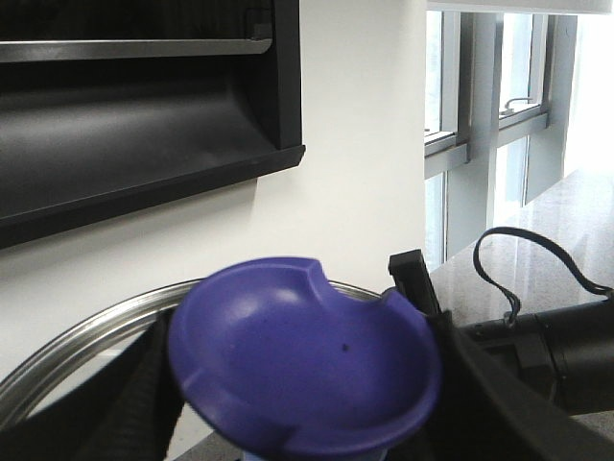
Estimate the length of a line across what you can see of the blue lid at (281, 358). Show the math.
Physical size: about 5.5 cm
Edge pixels: (170, 358), (438, 358)
Size in the image = 438 - 170 = 268 px
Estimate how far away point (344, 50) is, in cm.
63.2
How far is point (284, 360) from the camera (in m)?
0.114
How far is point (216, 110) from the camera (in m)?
0.464
